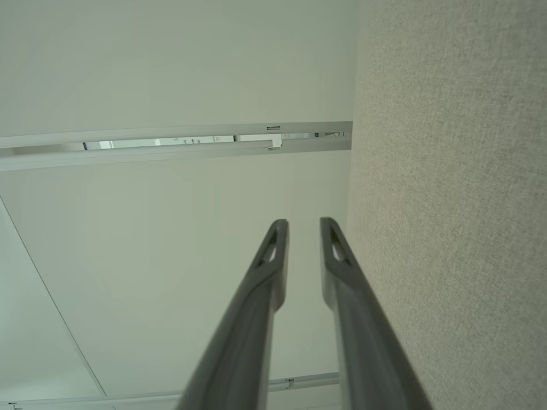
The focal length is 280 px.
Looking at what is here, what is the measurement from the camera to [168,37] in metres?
0.656

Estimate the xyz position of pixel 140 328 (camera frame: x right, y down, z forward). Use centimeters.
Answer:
(-46.7, 43.5, 101.8)

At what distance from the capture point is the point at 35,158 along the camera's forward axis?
2.527 ft

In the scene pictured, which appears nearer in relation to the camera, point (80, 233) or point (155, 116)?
point (155, 116)

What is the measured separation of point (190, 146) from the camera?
0.762m

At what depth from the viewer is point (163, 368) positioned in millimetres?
1107

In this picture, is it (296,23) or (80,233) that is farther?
(80,233)

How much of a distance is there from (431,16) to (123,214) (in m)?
0.859

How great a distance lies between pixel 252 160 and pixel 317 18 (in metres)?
0.375

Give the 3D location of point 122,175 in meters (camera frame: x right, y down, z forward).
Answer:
(-0.408, -0.081, 0.791)

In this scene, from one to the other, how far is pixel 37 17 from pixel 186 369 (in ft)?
3.847

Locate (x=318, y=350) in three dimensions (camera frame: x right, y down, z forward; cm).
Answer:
(17.5, 56.7, 108.0)

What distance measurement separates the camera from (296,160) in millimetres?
775

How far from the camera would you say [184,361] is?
1.088 metres

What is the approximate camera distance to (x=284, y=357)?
1.096 meters

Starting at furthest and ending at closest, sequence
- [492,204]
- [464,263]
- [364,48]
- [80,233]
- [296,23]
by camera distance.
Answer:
[80,233]
[296,23]
[364,48]
[464,263]
[492,204]

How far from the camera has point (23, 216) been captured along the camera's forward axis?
84.0cm

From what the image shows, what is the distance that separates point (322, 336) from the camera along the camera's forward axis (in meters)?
1.052

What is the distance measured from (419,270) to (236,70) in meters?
0.631

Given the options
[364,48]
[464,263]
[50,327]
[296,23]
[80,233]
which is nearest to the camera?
[464,263]

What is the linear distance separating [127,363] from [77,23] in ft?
3.664

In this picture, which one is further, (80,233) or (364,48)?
(80,233)

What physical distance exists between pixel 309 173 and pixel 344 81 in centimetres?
25.5
